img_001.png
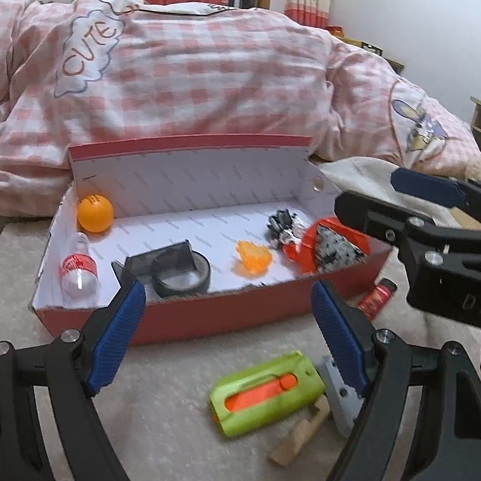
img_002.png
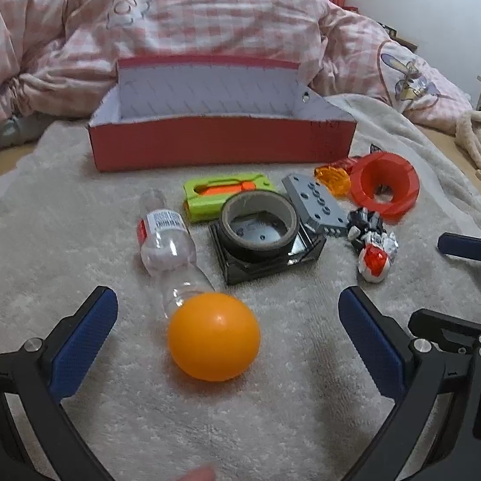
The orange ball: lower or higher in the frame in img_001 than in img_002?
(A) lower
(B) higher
B
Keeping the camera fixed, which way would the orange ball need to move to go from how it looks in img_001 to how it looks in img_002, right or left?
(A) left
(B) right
B
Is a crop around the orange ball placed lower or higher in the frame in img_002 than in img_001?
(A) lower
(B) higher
A
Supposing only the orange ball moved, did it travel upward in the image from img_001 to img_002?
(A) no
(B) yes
A
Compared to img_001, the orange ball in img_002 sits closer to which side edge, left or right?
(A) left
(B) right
B
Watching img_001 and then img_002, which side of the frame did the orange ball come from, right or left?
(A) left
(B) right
A
